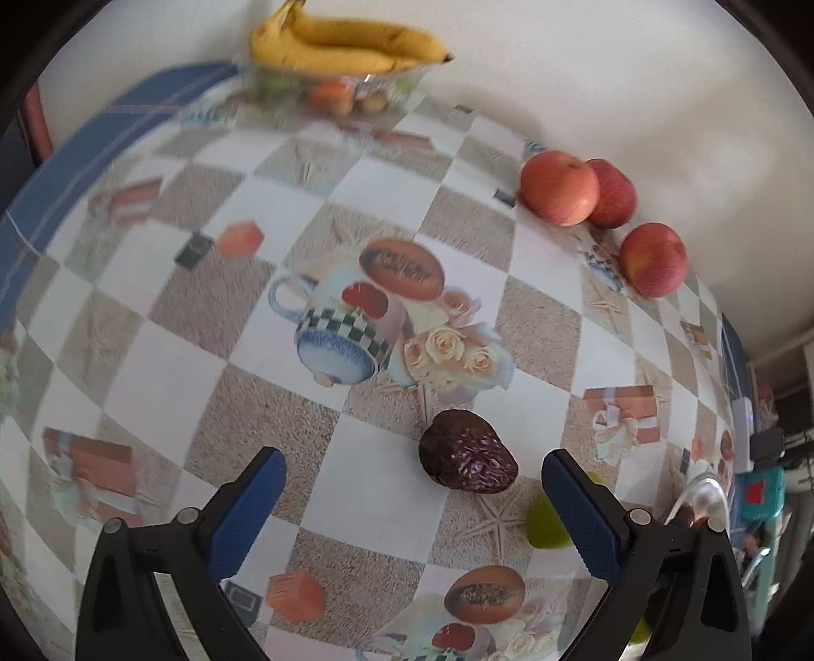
Before the grasp: does the dark brown wrinkled fruit seen at (462, 453) fit within a 1.6 cm grip aperture? (yes/no) No
